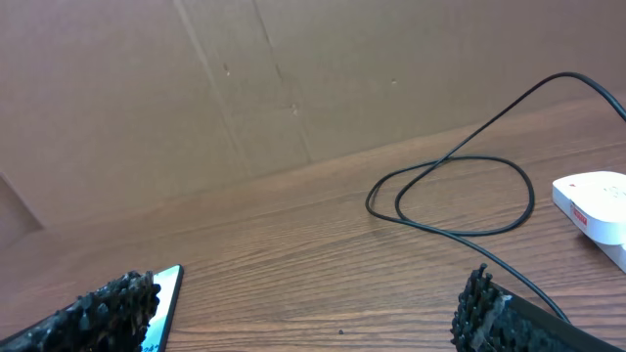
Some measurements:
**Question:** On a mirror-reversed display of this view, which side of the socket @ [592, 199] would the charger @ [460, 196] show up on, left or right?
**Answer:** right

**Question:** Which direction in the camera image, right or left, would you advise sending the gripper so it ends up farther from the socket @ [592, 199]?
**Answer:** left

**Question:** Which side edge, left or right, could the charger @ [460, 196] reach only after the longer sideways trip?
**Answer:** left

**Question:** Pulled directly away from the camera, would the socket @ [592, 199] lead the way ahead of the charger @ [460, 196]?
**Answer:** no

